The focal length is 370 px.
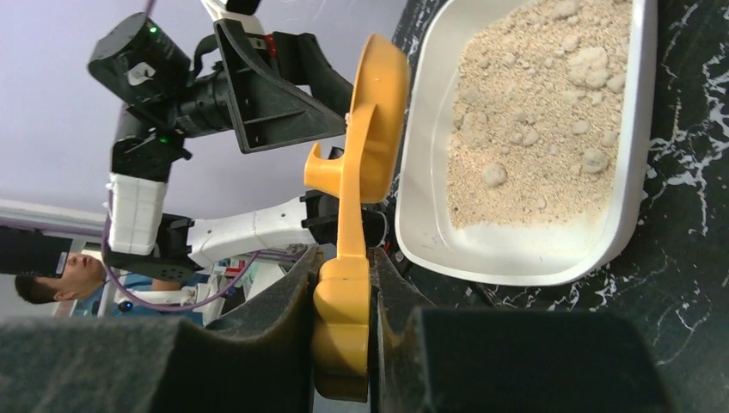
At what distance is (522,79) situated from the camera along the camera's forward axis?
1.442 feet

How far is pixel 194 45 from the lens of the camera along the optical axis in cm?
68.6

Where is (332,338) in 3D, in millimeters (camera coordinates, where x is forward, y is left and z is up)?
(99, 9, -34)

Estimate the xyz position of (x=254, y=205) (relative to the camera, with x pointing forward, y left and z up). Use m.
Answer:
(0.879, 0.260, 0.012)

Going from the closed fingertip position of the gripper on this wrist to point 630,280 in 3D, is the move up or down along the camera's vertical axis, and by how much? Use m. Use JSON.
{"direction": "down", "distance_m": 0.043}

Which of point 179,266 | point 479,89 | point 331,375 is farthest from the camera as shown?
point 179,266

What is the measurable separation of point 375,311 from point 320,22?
0.774 metres

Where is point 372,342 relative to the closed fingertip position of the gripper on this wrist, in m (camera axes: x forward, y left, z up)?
(-0.048, -0.010, -0.018)

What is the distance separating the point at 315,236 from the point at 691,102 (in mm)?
448

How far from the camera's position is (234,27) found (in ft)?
0.925

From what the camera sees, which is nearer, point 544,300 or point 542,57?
point 544,300

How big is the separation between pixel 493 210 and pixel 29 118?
77.2 cm

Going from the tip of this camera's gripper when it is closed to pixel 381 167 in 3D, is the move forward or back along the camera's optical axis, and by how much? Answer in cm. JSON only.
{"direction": "forward", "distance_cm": 6.4}

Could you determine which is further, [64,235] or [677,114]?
[64,235]

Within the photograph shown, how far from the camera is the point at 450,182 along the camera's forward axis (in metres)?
0.513

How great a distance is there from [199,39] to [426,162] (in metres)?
0.495

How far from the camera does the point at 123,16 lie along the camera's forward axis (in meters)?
0.618

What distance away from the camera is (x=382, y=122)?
0.205 meters

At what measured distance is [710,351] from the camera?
0.876 feet

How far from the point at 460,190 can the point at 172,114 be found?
351mm

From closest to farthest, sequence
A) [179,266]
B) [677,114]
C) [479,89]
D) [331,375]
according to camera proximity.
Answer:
[331,375]
[677,114]
[479,89]
[179,266]

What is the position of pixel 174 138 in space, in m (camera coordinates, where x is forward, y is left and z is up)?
(0.384, 0.198, 0.074)

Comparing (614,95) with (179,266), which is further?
(179,266)

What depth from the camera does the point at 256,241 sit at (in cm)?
57.3

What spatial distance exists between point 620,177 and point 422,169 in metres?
0.270

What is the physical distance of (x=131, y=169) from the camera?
15.82 inches

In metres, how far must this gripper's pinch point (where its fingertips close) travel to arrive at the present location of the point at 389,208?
0.503
